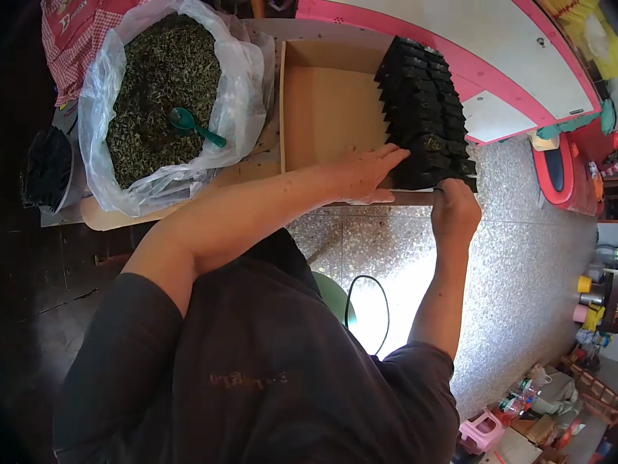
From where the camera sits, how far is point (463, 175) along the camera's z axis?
0.32 metres

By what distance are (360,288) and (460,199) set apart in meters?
0.81

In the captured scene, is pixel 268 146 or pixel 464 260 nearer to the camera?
pixel 464 260

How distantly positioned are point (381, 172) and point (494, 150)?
1.48 m

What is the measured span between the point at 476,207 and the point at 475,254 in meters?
1.16

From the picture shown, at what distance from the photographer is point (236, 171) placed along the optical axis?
1.269 feet

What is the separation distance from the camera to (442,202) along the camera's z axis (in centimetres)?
28.9

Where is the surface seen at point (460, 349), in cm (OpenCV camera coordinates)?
(97.0, 76.4, 116.3)

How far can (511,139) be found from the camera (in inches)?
44.49

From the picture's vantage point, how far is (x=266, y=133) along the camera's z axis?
384 mm

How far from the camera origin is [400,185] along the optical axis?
0.41 metres

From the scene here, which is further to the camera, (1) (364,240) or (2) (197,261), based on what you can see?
(1) (364,240)

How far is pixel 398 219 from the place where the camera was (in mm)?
1022

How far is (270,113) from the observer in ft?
1.23

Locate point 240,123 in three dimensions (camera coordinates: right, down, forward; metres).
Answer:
(-0.095, -0.149, 0.293)

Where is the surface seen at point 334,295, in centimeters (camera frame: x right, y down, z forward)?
(5.5, 14.0, 51.2)

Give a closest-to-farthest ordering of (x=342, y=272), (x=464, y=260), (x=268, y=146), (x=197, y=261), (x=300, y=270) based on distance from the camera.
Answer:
(x=197, y=261) < (x=464, y=260) < (x=268, y=146) < (x=300, y=270) < (x=342, y=272)

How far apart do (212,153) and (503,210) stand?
1660 millimetres

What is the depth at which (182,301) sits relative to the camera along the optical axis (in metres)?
0.17

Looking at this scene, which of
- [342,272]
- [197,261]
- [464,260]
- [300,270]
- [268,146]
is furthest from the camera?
[342,272]

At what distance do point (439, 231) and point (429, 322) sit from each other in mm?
139

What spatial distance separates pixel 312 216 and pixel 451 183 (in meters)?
0.70

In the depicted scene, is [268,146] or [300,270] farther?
[300,270]
